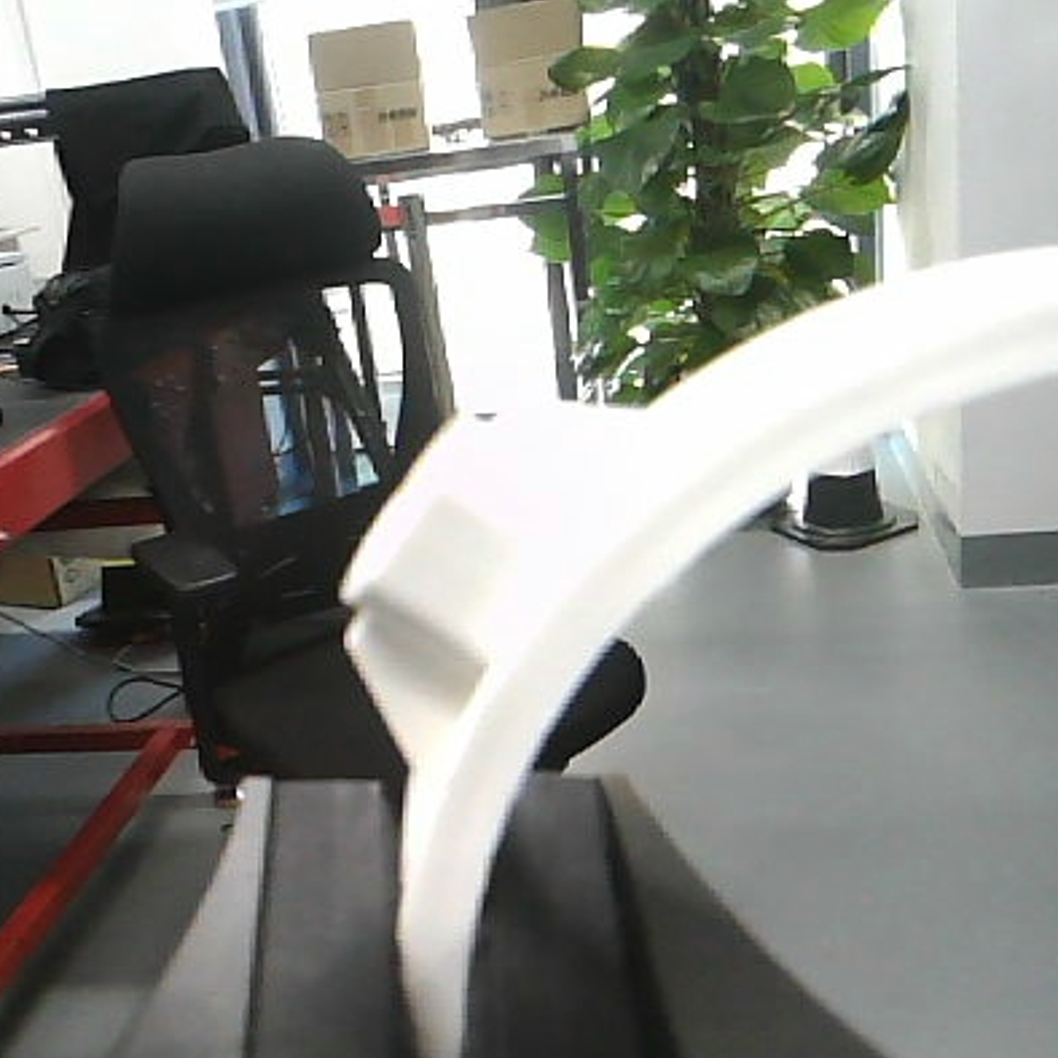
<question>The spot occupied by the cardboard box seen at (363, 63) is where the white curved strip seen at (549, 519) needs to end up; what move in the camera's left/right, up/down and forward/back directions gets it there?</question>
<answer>6.3 inches left, 40.0 inches up and 112.5 inches forward</answer>
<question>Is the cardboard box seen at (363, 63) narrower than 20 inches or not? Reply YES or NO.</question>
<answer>YES</answer>
